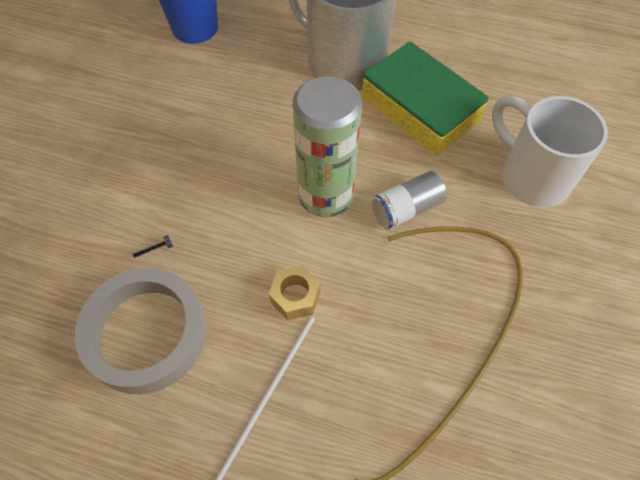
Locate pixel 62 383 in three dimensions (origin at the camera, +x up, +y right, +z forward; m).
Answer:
(-0.116, -0.208, 0.456)

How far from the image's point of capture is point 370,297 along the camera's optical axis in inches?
19.37

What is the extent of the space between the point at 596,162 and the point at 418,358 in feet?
0.91

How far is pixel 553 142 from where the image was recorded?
54.7 cm

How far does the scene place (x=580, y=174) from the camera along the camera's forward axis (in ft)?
1.63

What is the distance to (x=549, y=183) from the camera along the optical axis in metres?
0.50

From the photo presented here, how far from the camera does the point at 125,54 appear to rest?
635 millimetres

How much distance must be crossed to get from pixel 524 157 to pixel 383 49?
7.30 inches

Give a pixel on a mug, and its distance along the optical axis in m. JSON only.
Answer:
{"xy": [540, 164], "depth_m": 0.488}

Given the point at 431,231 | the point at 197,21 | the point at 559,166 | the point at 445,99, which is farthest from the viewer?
the point at 197,21

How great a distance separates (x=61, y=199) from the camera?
54.2cm

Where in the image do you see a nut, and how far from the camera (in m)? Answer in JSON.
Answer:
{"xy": [288, 280], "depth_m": 0.486}

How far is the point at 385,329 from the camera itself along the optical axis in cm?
47.8

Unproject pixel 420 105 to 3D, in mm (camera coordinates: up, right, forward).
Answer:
(131, 98, 551)

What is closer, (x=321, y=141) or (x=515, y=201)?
(x=321, y=141)

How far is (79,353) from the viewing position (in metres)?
0.44

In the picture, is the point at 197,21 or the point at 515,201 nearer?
the point at 515,201

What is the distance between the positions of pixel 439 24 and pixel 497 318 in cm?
36.3

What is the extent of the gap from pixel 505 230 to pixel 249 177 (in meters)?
0.25
